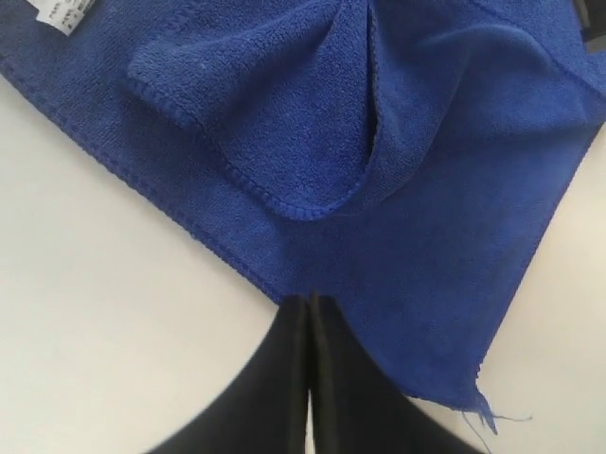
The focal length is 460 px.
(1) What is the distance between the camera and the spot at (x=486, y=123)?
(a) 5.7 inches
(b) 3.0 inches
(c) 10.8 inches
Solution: (c)
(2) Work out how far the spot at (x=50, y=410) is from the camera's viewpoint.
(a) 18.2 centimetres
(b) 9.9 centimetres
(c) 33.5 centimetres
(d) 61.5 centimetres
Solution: (a)
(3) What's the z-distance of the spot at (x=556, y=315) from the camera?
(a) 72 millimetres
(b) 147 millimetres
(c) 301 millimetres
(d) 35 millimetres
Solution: (c)
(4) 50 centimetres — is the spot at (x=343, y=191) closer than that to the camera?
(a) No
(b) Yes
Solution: (b)
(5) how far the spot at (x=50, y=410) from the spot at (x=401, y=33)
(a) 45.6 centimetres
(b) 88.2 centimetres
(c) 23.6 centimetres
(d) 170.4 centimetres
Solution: (c)
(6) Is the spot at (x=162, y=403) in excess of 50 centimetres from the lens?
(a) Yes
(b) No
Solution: (b)
